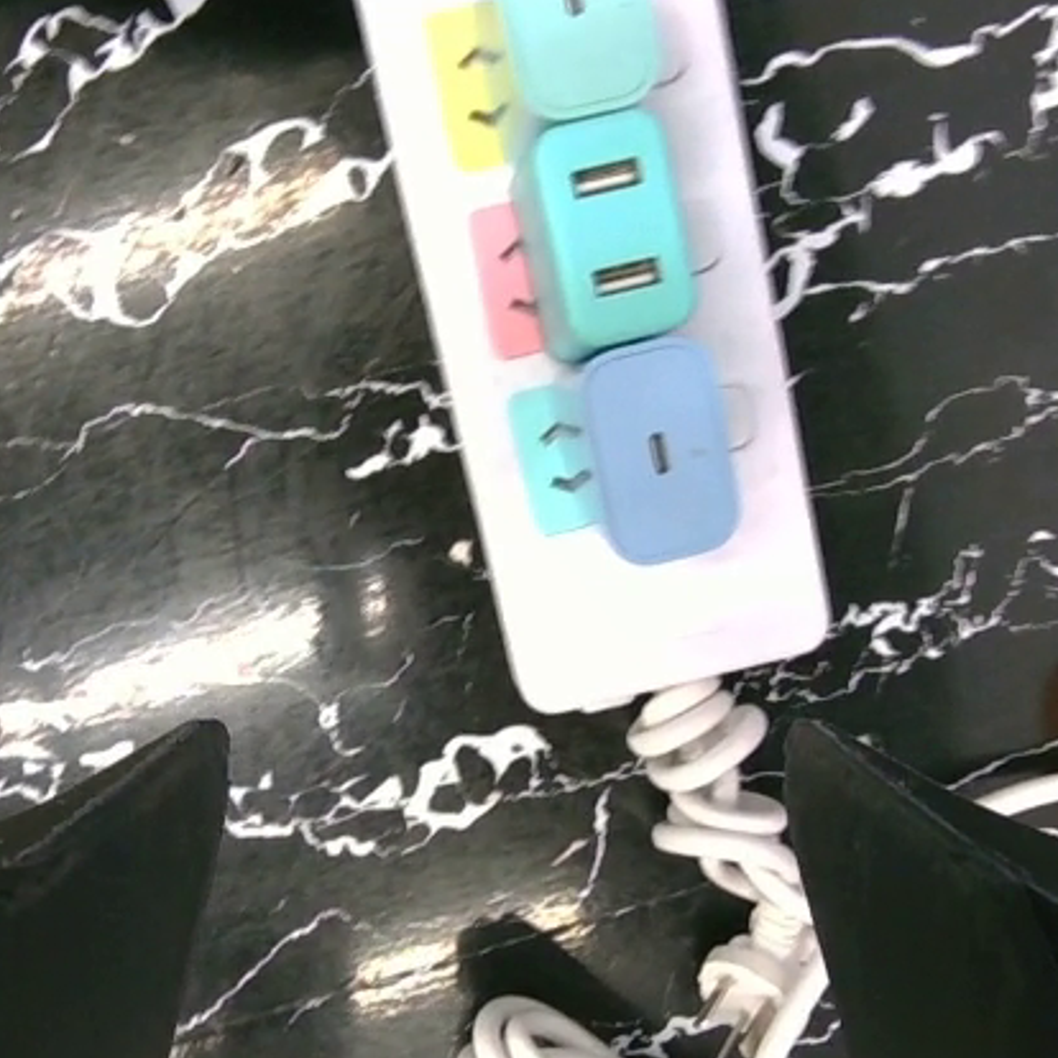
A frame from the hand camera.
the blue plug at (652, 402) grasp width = 27mm
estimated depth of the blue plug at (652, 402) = 192mm
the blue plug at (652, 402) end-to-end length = 42mm
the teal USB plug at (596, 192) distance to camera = 183mm
